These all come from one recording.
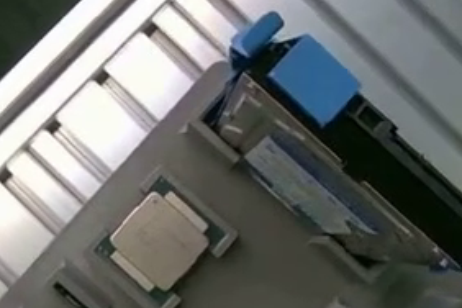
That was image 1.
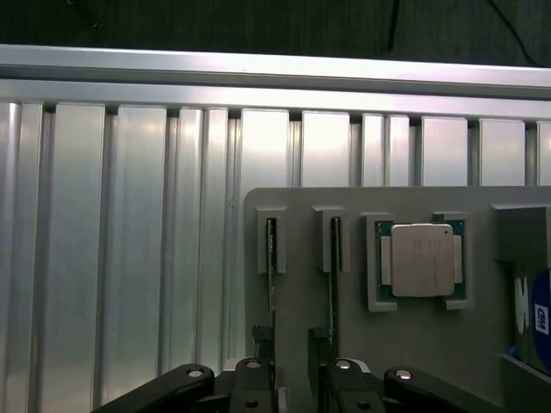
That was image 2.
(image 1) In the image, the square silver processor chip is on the left.
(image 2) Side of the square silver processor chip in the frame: right.
